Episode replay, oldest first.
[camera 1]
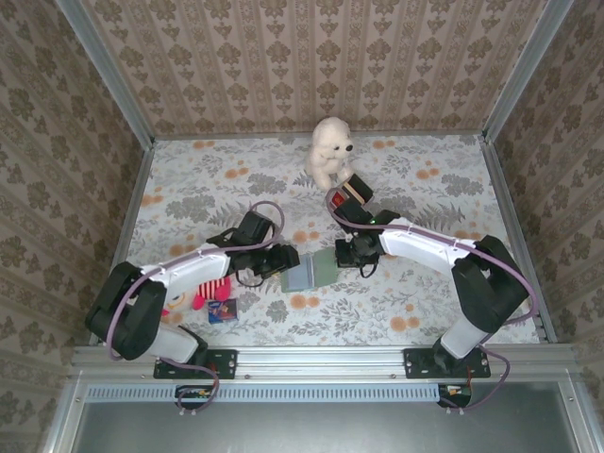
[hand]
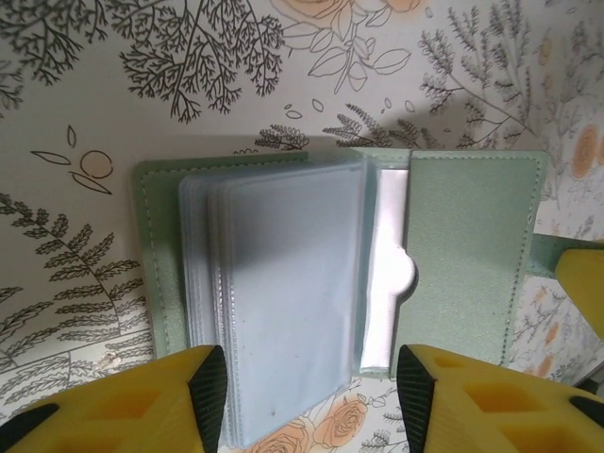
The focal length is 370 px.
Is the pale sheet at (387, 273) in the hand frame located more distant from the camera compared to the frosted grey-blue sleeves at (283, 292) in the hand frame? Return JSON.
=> {"answer": true}
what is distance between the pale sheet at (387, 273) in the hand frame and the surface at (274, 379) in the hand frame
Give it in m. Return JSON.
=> {"answer_m": 0.061}
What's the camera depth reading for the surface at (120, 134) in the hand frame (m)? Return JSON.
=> {"answer_m": 0.096}
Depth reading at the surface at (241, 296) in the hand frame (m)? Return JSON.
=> {"answer_m": 0.112}
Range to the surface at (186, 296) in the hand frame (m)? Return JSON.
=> {"answer_m": 0.114}
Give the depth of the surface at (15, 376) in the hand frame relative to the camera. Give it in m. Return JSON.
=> {"answer_m": 0.096}
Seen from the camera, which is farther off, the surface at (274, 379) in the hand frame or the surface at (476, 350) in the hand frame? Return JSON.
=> {"answer": "surface at (476, 350) in the hand frame"}
